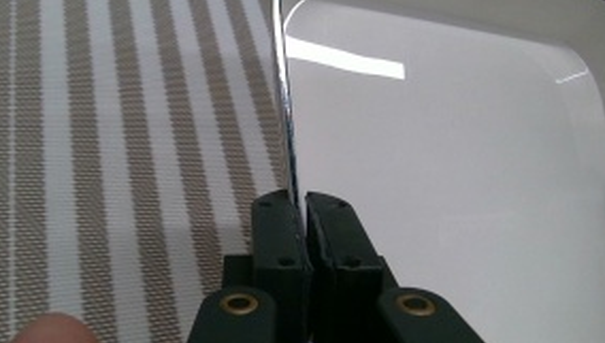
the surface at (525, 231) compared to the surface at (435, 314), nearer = surface at (435, 314)
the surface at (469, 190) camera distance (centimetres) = 17.4
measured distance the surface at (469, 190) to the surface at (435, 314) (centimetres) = 11.3
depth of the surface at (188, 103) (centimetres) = 22.6
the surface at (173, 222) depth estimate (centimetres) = 19.0
